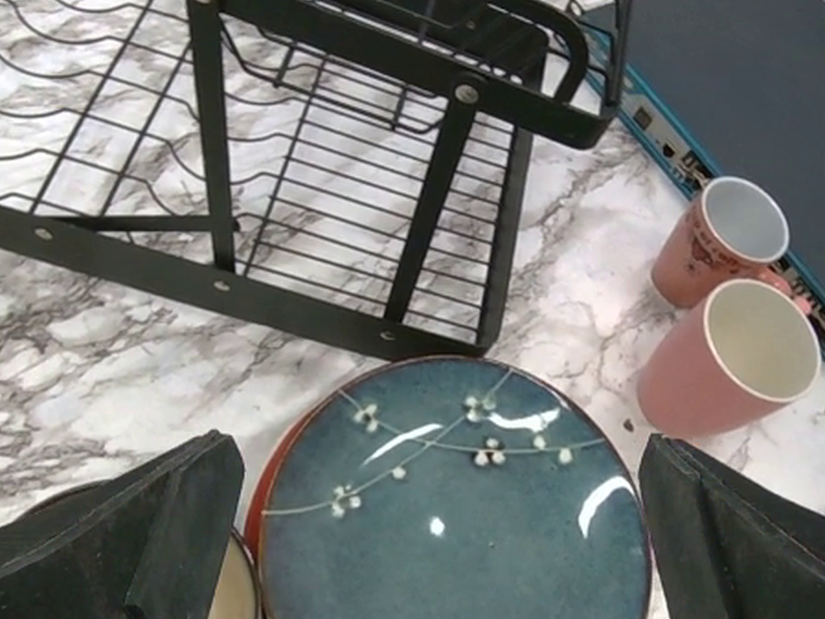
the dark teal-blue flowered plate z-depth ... 39.3 cm
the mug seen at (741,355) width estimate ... 7.5 cm
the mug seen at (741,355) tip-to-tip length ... 11.9 cm
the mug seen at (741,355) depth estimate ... 48.7 cm
